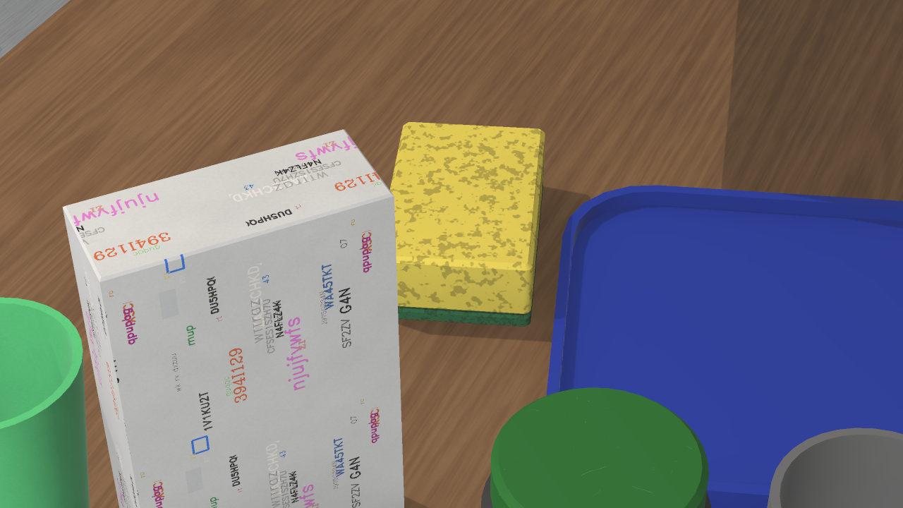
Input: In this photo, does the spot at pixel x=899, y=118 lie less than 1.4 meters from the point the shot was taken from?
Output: Yep.
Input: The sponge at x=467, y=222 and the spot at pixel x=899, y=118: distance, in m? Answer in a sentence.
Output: It comes to 0.245 meters.
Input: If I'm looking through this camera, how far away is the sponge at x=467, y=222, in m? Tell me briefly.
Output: Looks like 0.716 meters.
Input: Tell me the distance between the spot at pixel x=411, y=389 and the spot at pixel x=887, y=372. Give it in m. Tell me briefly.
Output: Around 0.192 meters, point to point.
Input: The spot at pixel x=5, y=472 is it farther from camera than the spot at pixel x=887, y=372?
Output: Nope.
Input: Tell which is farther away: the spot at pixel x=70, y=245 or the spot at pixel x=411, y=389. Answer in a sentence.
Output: The spot at pixel x=411, y=389 is the more distant one.
